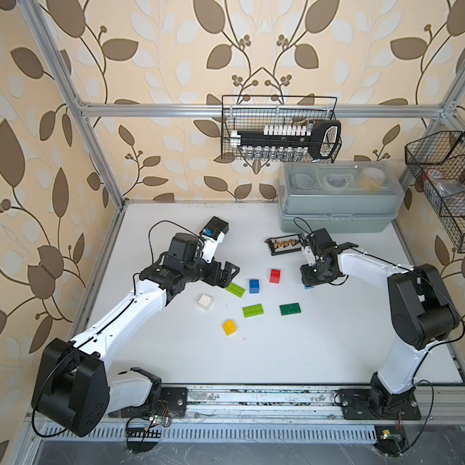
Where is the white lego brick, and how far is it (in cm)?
(205, 302), 90.4 cm
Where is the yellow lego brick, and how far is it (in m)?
(229, 325), 0.869 m
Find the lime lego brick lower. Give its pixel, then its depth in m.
(252, 310), 0.916 m
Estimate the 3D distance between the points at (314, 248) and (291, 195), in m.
0.237
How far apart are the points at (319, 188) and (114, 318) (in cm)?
75.9
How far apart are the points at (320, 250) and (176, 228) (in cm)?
39.0
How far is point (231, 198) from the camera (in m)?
1.252
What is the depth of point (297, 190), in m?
0.971
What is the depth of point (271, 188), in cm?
121.1
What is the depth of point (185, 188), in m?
1.213
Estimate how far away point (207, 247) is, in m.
0.744
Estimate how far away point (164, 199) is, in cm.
126.5
